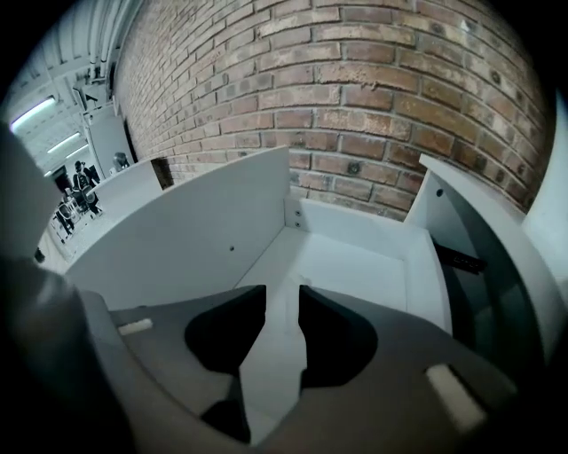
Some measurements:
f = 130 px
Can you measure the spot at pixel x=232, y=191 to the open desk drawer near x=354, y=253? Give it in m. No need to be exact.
0.26
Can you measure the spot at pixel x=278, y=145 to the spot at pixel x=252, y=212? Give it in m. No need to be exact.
0.29
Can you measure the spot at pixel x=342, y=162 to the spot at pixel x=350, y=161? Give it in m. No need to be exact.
0.02
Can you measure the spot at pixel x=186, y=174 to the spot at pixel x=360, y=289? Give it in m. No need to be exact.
1.06
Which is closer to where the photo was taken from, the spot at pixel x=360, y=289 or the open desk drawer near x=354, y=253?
spot at pixel x=360, y=289
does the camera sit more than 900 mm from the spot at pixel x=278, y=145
No
